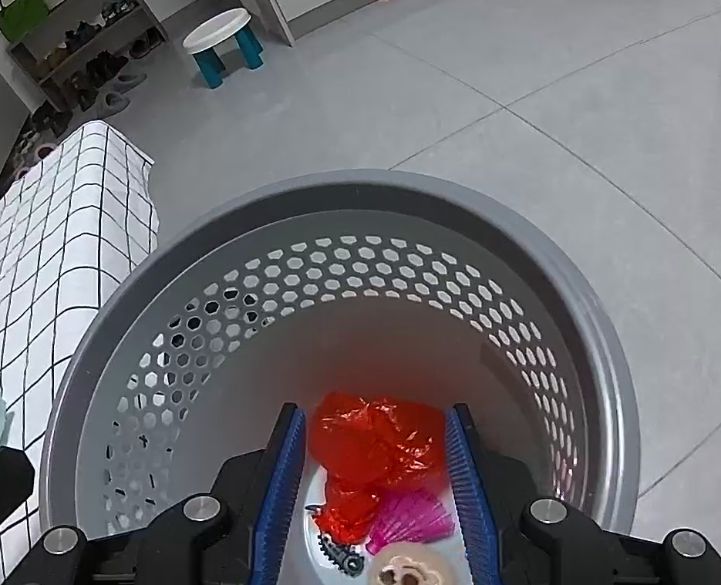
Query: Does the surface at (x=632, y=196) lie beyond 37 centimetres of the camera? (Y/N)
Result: Y
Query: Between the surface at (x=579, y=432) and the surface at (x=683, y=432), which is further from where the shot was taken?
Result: I'd go with the surface at (x=683, y=432).
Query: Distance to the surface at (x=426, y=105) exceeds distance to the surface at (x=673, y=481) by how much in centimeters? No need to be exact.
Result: 59 centimetres, approximately.
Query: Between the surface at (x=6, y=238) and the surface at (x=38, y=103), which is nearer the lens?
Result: It's the surface at (x=6, y=238).
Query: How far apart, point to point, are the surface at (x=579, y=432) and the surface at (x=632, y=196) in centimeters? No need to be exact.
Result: The distance is about 72 centimetres.
